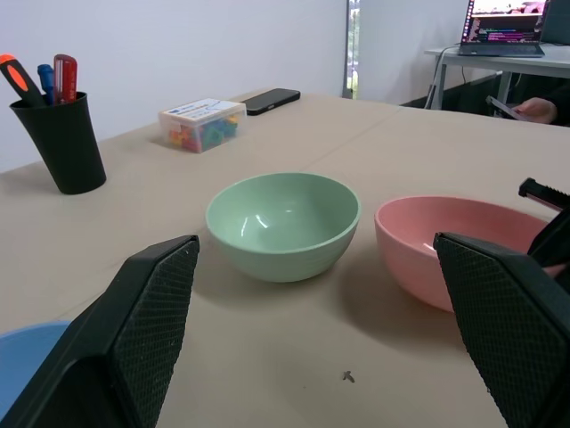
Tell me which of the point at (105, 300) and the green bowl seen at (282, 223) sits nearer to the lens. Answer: point at (105, 300)
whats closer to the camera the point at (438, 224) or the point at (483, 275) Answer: point at (483, 275)
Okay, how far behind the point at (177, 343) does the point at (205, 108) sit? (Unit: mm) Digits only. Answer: 528
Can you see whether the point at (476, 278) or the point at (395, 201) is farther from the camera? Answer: point at (395, 201)
